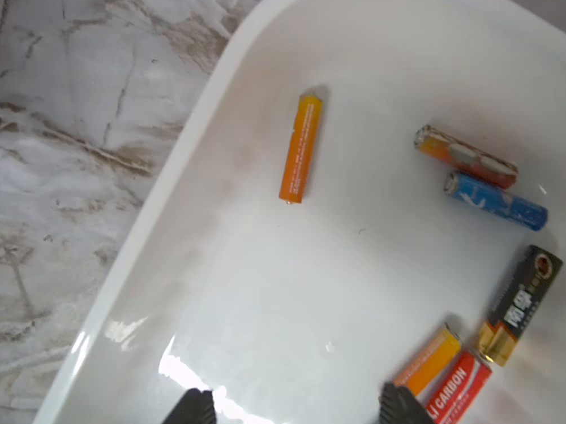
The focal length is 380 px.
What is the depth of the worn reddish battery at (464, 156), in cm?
16.0
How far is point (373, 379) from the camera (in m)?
0.172
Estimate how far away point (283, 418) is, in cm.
17.3
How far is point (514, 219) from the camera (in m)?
0.164
